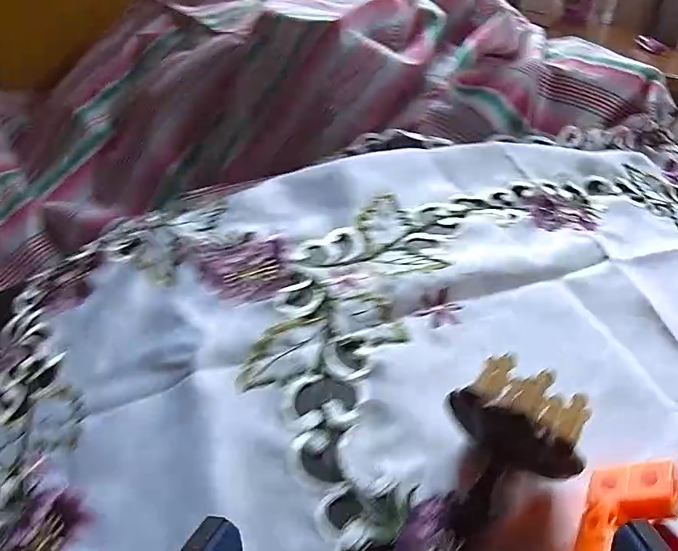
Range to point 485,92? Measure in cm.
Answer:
43.6
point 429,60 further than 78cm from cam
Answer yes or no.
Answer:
No.
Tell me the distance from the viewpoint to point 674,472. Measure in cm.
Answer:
15.7
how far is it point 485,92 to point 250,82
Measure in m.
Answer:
0.232
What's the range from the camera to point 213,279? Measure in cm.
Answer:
30.7
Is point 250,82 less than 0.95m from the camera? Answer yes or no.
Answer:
Yes.
